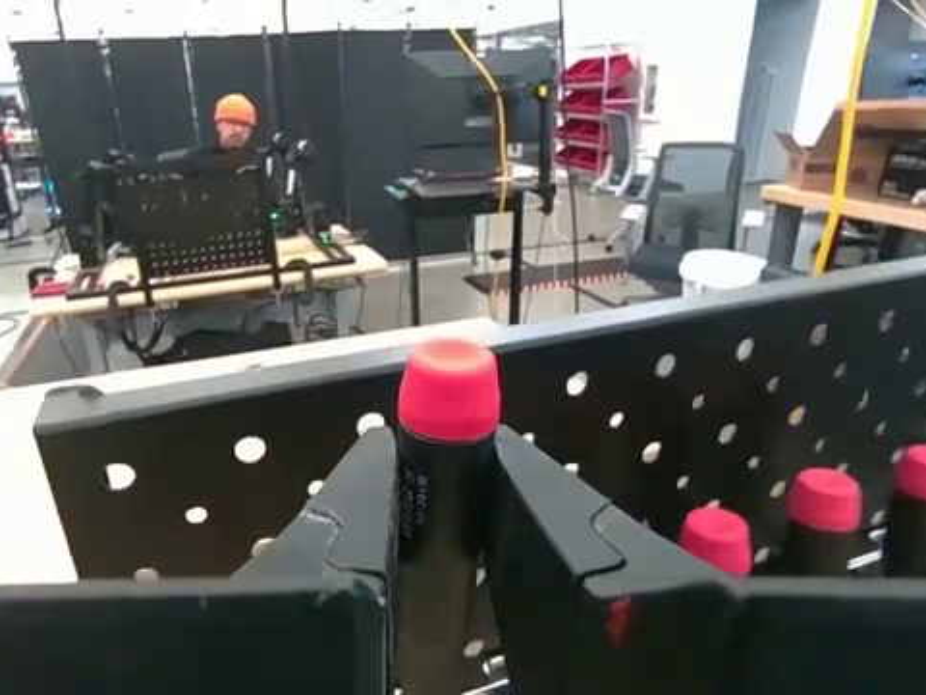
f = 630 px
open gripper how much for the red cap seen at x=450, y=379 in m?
approximately 0.013m
